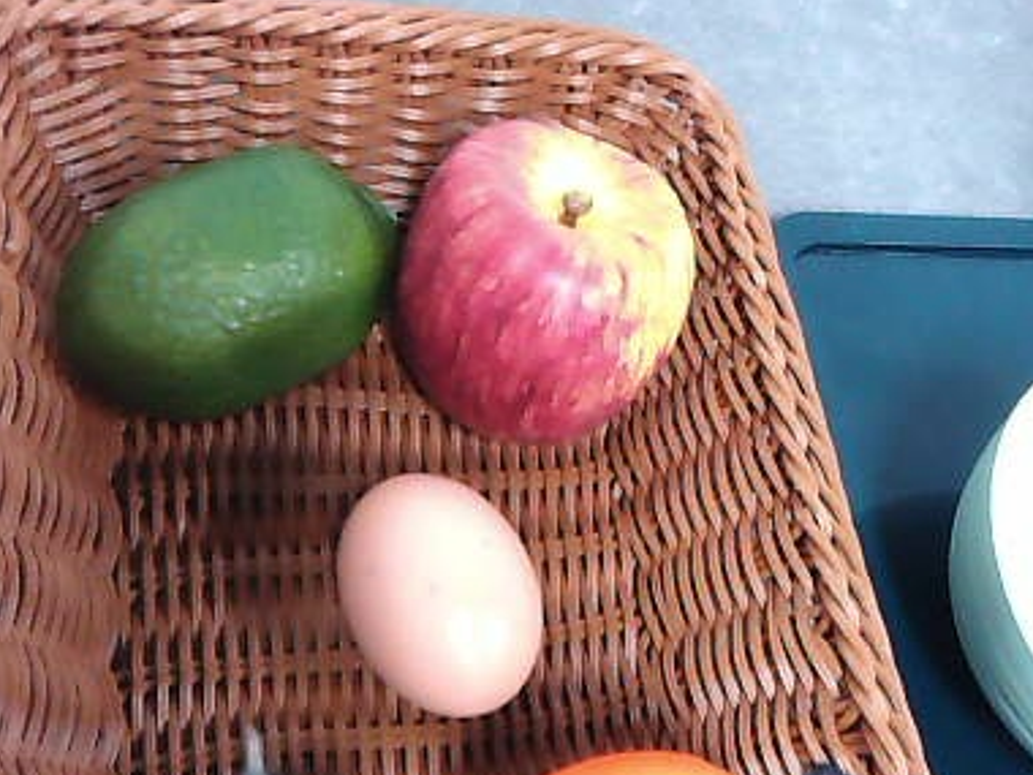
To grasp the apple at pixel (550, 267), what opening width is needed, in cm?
6.7 cm

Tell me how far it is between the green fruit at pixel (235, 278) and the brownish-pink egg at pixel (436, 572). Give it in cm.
7.7 cm

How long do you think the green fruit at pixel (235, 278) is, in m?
0.080 m

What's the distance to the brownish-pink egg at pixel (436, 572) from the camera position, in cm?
26.7 cm

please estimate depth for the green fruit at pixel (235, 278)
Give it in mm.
268 mm

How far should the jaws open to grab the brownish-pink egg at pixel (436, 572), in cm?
4.3 cm

